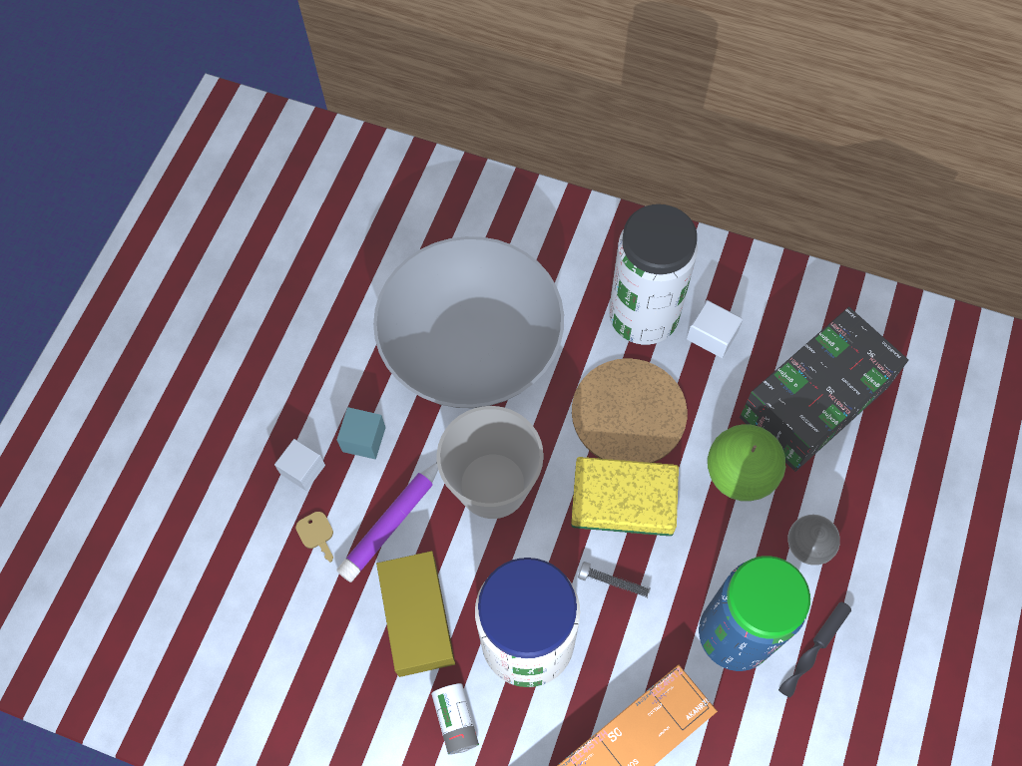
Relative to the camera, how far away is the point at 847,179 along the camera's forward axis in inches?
50.89

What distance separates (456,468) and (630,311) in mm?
207

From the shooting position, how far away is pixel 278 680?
0.932m

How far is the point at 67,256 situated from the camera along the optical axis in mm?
2038

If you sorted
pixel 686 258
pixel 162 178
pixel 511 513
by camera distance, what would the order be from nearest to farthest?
pixel 686 258 < pixel 511 513 < pixel 162 178

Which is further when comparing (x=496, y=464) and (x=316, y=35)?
(x=316, y=35)

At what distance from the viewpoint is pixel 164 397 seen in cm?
103.5

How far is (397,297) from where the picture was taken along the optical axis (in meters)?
1.034

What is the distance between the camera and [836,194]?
1326 mm

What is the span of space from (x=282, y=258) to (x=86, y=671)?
41.6cm

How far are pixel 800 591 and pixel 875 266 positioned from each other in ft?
2.420

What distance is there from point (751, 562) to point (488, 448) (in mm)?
275

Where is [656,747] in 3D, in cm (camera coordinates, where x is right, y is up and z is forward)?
(11.3, -28.4, 87.1)

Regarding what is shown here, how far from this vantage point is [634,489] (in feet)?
3.168

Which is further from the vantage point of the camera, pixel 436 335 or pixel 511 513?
pixel 436 335

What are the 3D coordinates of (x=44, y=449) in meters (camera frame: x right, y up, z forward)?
(-0.424, -0.060, 1.017)

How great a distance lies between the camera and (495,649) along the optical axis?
2.684ft
